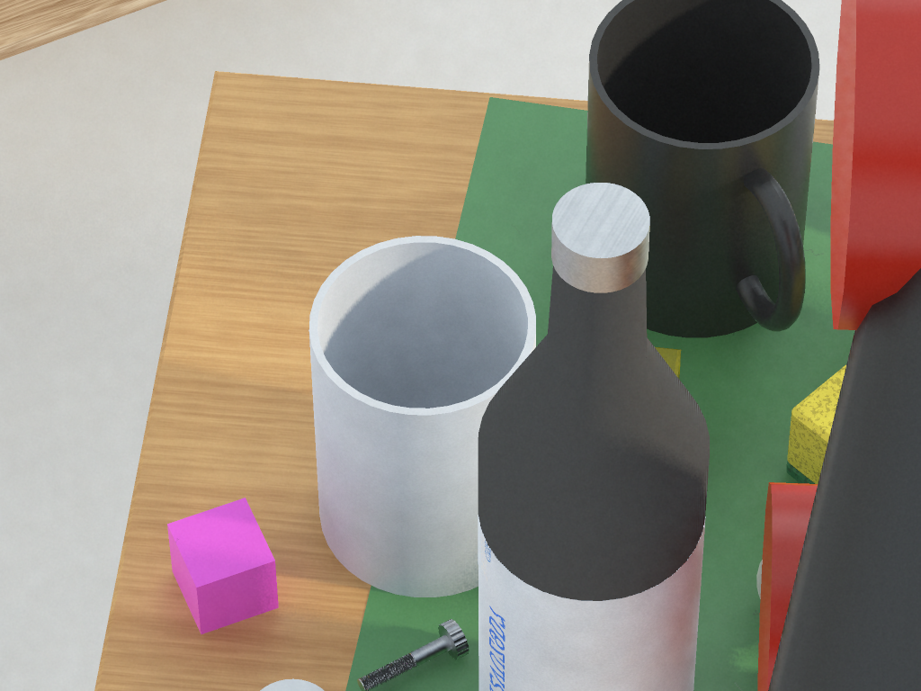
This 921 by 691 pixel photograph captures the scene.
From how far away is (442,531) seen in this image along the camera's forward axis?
1.53 metres

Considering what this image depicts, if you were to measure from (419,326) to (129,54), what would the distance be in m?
1.38

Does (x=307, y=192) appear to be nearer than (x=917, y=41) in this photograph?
No

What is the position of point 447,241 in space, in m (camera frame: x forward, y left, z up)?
(1.520, 0.005, 0.038)

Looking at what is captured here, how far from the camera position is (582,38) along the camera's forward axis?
2919 millimetres

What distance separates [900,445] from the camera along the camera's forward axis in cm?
96.6

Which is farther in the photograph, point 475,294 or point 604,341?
point 475,294

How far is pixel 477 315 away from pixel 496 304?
0.053 ft

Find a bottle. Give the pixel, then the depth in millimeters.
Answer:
[592, 480], 1341 millimeters

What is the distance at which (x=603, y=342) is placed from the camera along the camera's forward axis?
1.31 meters

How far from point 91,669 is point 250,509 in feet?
3.52

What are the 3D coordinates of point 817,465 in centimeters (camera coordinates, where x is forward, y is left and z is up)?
(157.4, -13.4, -4.5)

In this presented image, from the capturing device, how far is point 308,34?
9.588ft

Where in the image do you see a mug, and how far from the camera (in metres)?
(411, 355), 1.573 metres

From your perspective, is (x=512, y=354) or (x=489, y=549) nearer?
(x=489, y=549)

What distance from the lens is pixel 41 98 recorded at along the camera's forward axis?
2.89 meters

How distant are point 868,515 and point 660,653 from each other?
460 mm

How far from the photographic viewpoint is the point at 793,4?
2.94 metres

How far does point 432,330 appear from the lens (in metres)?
1.56
